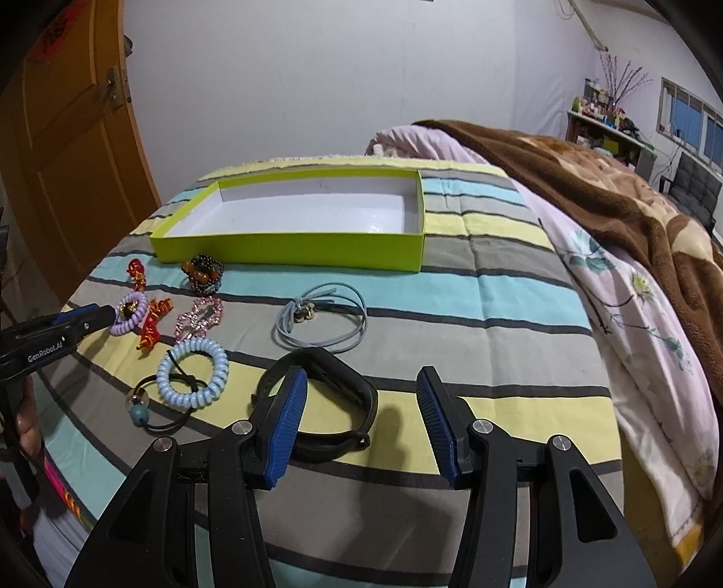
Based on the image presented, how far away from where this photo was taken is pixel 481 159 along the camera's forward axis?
19.25 inches

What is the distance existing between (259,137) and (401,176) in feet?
3.771

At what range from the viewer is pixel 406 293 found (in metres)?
0.198

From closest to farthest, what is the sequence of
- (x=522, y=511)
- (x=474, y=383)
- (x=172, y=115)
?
(x=522, y=511), (x=474, y=383), (x=172, y=115)

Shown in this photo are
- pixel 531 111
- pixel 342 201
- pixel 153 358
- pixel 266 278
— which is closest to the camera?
pixel 153 358

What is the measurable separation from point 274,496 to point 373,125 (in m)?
1.491

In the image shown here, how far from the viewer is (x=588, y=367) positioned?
13.8 centimetres

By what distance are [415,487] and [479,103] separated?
1.820m

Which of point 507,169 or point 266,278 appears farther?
point 507,169

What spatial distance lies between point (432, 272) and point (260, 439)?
0.177m

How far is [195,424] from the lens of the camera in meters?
0.131

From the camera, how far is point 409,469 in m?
0.114

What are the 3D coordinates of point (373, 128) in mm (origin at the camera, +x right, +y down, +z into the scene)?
(75, -897, 1220)

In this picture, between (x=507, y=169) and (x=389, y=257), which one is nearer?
(x=389, y=257)

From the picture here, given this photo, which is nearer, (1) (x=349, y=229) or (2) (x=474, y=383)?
(2) (x=474, y=383)

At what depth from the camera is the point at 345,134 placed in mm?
1205

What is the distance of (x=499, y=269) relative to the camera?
20.8cm

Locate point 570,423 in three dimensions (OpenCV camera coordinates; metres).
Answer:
(0.122, 0.069, 0.115)

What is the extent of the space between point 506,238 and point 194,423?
0.292 m

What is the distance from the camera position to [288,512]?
0.100 m

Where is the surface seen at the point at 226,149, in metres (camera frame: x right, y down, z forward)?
(-0.640, -0.742, 1.082)

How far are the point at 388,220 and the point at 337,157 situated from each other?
250mm

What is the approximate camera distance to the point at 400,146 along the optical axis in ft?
2.067
